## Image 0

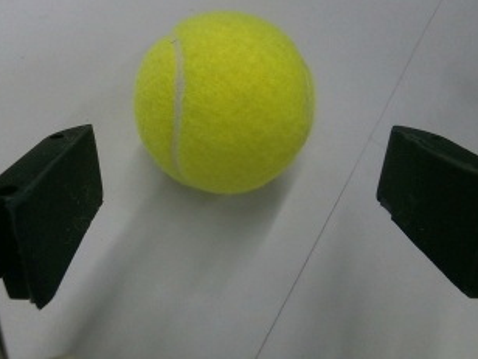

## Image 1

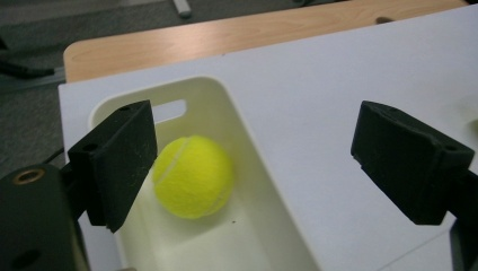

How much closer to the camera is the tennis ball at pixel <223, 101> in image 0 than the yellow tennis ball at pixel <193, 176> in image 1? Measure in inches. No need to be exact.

3 inches

